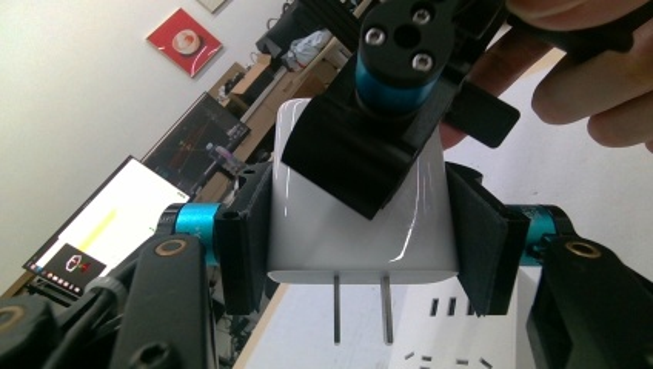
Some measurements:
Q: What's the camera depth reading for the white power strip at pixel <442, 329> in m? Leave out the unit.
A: 0.21
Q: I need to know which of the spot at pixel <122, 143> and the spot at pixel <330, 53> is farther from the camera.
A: spot at pixel <122, 143>
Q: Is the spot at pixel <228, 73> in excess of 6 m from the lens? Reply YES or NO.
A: NO
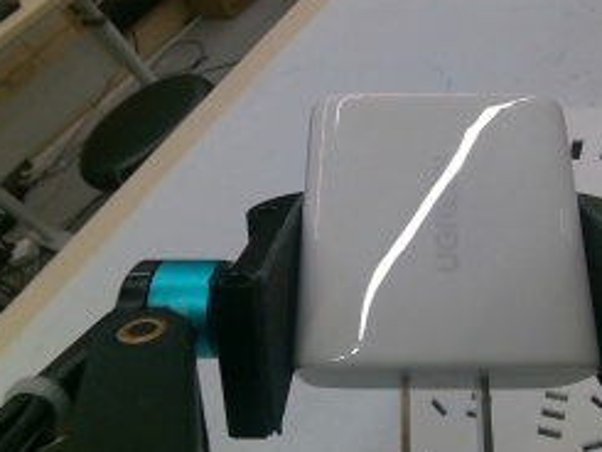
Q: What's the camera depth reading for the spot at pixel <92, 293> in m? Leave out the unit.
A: 0.39
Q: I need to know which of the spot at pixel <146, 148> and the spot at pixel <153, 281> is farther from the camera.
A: spot at pixel <146, 148>
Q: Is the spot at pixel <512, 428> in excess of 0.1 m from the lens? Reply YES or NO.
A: YES
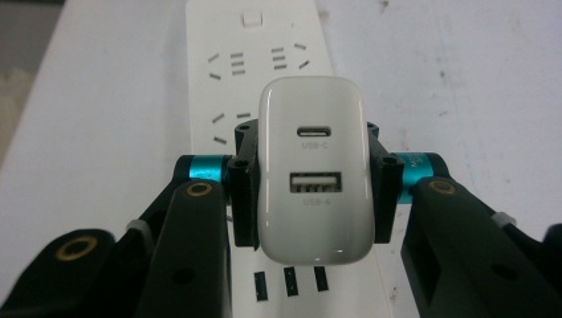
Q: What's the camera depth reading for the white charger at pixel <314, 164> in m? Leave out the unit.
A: 0.09
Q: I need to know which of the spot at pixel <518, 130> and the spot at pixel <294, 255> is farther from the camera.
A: spot at pixel <518, 130>
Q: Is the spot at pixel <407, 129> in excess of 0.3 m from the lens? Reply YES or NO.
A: NO
